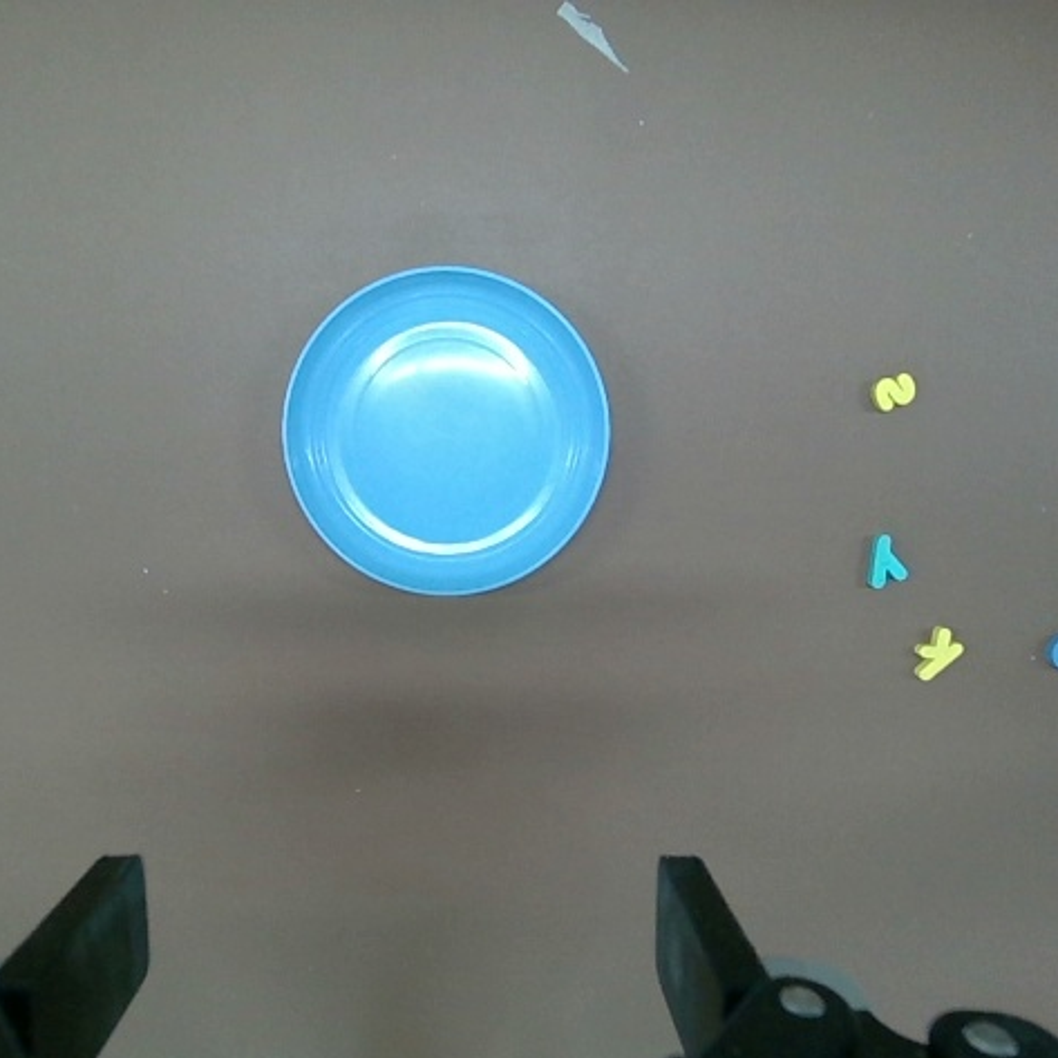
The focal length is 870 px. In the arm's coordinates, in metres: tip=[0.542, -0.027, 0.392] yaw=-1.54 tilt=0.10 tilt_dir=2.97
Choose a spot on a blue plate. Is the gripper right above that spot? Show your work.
Blue plate: pixel (444, 412)
Going straight down, the gripper lands at: (454, 530)
Gap right in the image ≈ -0.005 m
Gap up in the image ≈ 0.074 m
Image right, in the arm's axes = (cos(yaw), sin(yaw)) = (cos(-1.54), sin(-1.54)) = (0.031, -1.000)
Image up, in the arm's axes = (-sin(yaw), cos(yaw)) = (1.000, 0.031)
Move = gap right × image right + gap up × image up = -0.005 × (0.031, -1.000) + 0.074 × (1.000, 0.031) = (0.074, 0.007) m
Target = tip + move = (0.542, -0.027) + (0.074, 0.007) = (0.616, -0.020) m
Distance to move = √(0.074² + 0.007²) = 0.074 m
Lined up (within 0.02 m)? 0.074 ≥ 0.02, so no
